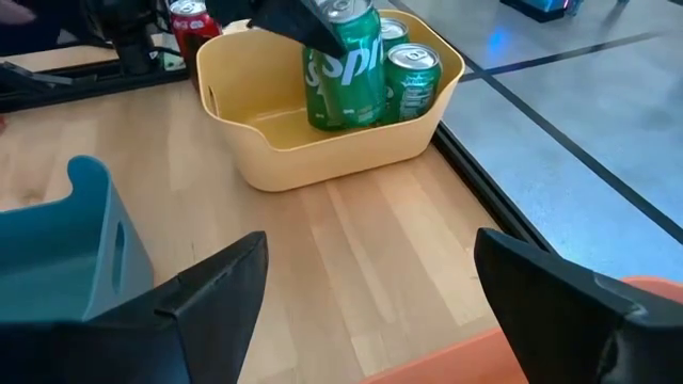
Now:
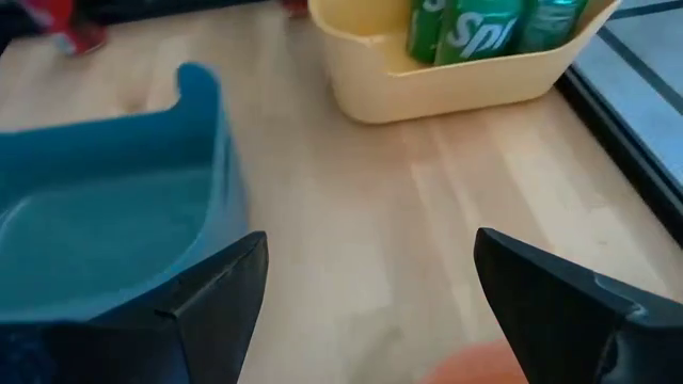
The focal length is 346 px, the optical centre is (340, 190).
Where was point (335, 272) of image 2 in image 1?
hidden
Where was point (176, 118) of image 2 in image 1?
[70, 208]
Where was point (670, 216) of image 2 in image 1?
hidden
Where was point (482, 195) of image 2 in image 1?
[376, 248]
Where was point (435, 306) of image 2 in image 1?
[337, 361]
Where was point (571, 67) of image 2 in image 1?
[441, 128]
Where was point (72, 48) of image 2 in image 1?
out of view
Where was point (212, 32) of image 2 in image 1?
[121, 114]
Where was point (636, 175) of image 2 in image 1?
[499, 215]
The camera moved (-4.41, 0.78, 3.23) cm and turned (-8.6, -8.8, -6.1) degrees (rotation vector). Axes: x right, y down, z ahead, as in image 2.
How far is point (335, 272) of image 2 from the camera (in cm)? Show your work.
In image 1: hidden, so can't triangulate
Estimated depth ≈ 29.0 cm
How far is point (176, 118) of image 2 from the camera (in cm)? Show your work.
In image 1: (70, 208)
Lens distortion: small
Without the rotation = (70, 208) rotated by (8.6, 8.8, 6.1) degrees = (147, 133)
Shift in x = 147 - 176 = -29 px
Pixels from centre = 147 - 340 = -193 px
Depth = (focal length * move right - pixels from centre * move ahead) / shift = (346 * (-4.41) - (-193) * 3.23) / (-29) = (-1525.86 - (-623.39)) / (-29) = -902.47 / (-29) = 31.1 cm
